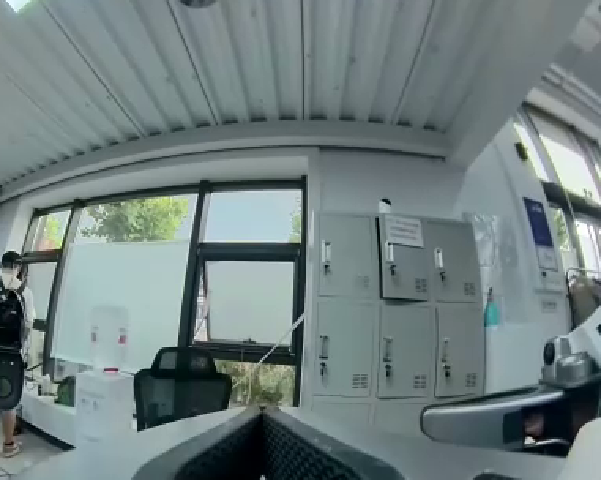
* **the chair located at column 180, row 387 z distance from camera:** 94.5 centimeters
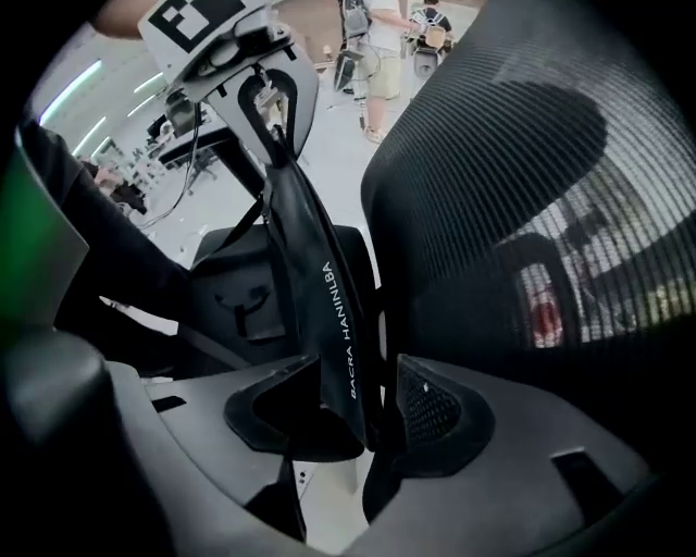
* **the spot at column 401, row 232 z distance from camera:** 15.6 centimeters
